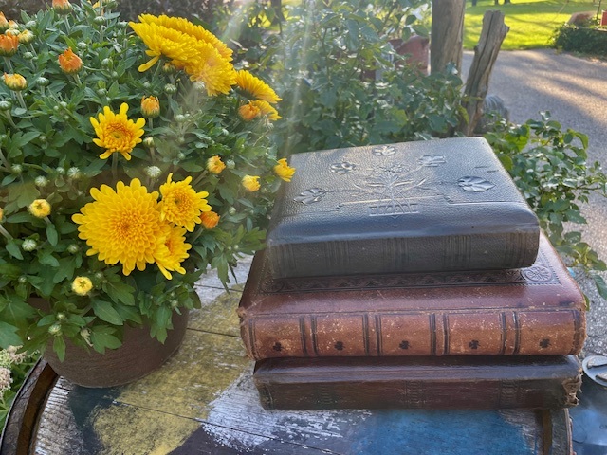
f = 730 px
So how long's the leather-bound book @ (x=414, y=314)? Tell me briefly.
I make the leather-bound book @ (x=414, y=314) about 28.9 centimeters.

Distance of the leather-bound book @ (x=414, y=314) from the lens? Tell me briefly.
The depth is 61.2 centimeters.

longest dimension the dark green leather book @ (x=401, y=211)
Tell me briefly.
22.0 centimeters, roughly.

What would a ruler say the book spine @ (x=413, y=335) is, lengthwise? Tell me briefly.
I'd put the book spine @ (x=413, y=335) at 28.6 centimeters.

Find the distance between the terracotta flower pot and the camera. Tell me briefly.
Maybe 66.0 centimeters.

